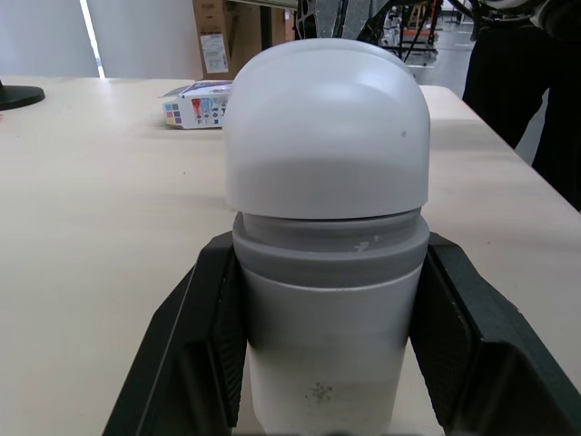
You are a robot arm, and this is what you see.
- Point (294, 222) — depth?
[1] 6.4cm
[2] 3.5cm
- 1
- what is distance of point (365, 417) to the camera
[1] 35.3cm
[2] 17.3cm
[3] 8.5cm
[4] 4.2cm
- 3
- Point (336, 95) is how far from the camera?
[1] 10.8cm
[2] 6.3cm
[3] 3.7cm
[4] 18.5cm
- 2
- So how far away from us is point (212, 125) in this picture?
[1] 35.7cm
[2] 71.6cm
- 1
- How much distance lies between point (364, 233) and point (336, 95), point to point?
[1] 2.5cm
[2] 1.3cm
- 1
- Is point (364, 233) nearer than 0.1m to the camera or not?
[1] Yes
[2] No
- 1
